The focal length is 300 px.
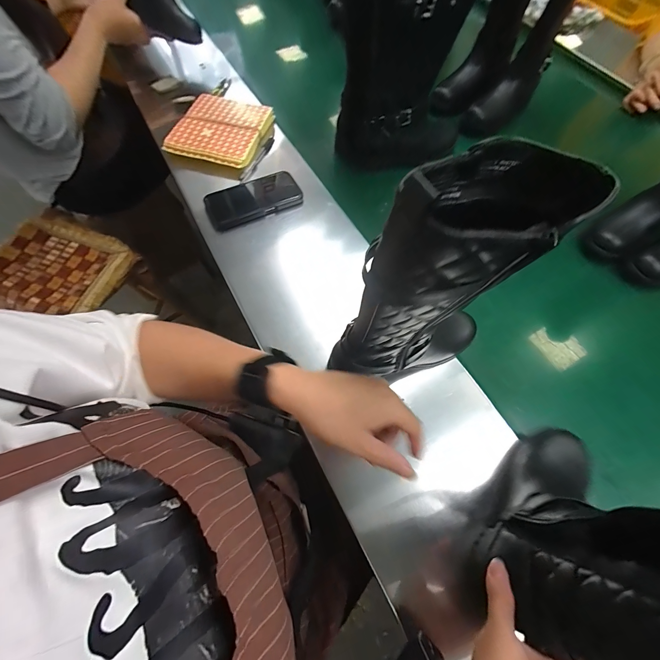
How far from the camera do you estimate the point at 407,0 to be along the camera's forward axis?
41.3 cm

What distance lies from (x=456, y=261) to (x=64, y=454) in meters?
0.245

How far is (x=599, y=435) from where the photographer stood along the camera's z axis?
2.278 feet

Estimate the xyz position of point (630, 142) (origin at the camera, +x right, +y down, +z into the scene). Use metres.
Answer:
(0.761, -0.476, 0.765)

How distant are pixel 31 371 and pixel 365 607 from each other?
53.1 centimetres

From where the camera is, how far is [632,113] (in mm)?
737

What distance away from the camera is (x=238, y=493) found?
23.6 cm

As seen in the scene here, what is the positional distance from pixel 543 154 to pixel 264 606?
0.331m

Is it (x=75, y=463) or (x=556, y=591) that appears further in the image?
(x=556, y=591)

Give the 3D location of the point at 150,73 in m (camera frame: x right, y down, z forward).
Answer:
(-0.442, -0.631, 0.741)

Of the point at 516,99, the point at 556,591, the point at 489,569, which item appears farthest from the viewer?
the point at 516,99

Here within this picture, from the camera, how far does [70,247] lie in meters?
0.809

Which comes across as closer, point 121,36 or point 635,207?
point 635,207

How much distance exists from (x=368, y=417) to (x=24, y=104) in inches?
28.85

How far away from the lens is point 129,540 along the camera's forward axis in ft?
0.576

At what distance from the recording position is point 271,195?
56.0cm

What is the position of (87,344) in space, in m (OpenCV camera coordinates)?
(-0.194, 0.011, 0.241)

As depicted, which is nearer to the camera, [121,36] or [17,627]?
[17,627]

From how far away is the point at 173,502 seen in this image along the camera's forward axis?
197 millimetres

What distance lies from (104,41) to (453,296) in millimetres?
964

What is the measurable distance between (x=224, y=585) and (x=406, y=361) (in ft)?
0.880

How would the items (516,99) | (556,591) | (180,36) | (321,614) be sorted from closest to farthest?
(556,591) < (321,614) < (180,36) < (516,99)

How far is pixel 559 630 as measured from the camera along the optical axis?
0.231m
